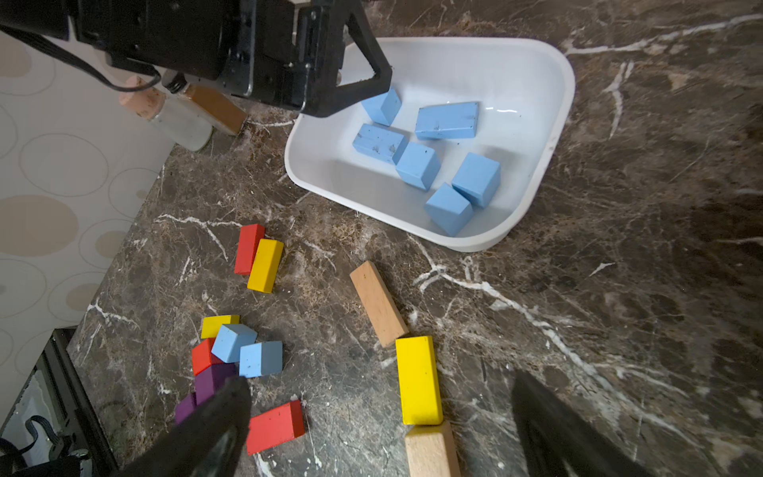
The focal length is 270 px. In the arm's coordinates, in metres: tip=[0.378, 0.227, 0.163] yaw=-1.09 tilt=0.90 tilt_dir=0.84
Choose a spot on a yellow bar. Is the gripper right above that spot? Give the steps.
Yellow bar: pixel (417, 380)
Where the gripper would land: (453, 363)
Gap right in the image: about -0.027 m
Gap up in the image: about -0.011 m
Image right, in the arm's axes = (cos(yaw), sin(yaw)) = (cos(-1.09), sin(-1.09)) = (0.462, -0.887)
Image up, in the arm's axes = (-sin(yaw), cos(yaw)) = (0.887, 0.462)
Move = gap right * image right + gap up * image up = -0.027 * (0.462, -0.887) + (-0.011) * (0.887, 0.462) = (-0.022, 0.019) m
New position = tip + move = (0.378, 0.227) + (-0.022, 0.019) = (0.356, 0.246) m
Distance to move = sqrt((-0.022)^2 + 0.019^2) = 0.029 m
Lined up (within 0.02 m)? 0.029 >= 0.02, so no
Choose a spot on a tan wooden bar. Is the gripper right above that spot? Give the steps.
Tan wooden bar: pixel (378, 303)
Where the gripper would land: (453, 363)
Gap right in the image: about -0.062 m
Gap up in the image: about 0.048 m
Image right, in the arm's axes = (cos(yaw), sin(yaw)) = (cos(-1.09), sin(-1.09)) = (0.462, -0.887)
Image up, in the arm's axes = (-sin(yaw), cos(yaw)) = (0.887, 0.462)
Move = gap right * image right + gap up * image up = -0.062 * (0.462, -0.887) + 0.048 * (0.887, 0.462) = (0.014, 0.077) m
New position = tip + move = (0.378, 0.227) + (0.014, 0.077) = (0.392, 0.304) m
Distance to move = sqrt(0.014^2 + 0.077^2) = 0.078 m
Lined up (within 0.02 m)? 0.078 >= 0.02, so no
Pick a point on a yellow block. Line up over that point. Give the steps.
Yellow block: pixel (215, 324)
Where the gripper would land: (453, 363)
Gap right in the image: about -0.286 m
Gap up in the image: about 0.034 m
Image right, in the arm's axes = (cos(yaw), sin(yaw)) = (cos(-1.09), sin(-1.09)) = (0.462, -0.887)
Image up, in the arm's axes = (-sin(yaw), cos(yaw)) = (0.887, 0.462)
Move = gap right * image right + gap up * image up = -0.286 * (0.462, -0.887) + 0.034 * (0.887, 0.462) = (-0.102, 0.269) m
New position = tip + move = (0.378, 0.227) + (-0.102, 0.269) = (0.276, 0.496) m
Distance to move = sqrt((-0.102)^2 + 0.269^2) = 0.288 m
Lined up before the move (within 0.02 m)? 0.288 >= 0.02, so no
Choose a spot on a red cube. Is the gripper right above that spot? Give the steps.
Red cube: pixel (201, 355)
Where the gripper would land: (453, 363)
Gap right in the image: about -0.278 m
Gap up in the image: about 0.002 m
Image right, in the arm's axes = (cos(yaw), sin(yaw)) = (cos(-1.09), sin(-1.09)) = (0.462, -0.887)
Image up, in the arm's axes = (-sin(yaw), cos(yaw)) = (0.887, 0.462)
Move = gap right * image right + gap up * image up = -0.278 * (0.462, -0.887) + 0.002 * (0.887, 0.462) = (-0.127, 0.248) m
New position = tip + move = (0.378, 0.227) + (-0.127, 0.248) = (0.251, 0.475) m
Distance to move = sqrt((-0.127)^2 + 0.248^2) = 0.279 m
Lined up (within 0.02 m)? 0.279 >= 0.02, so no
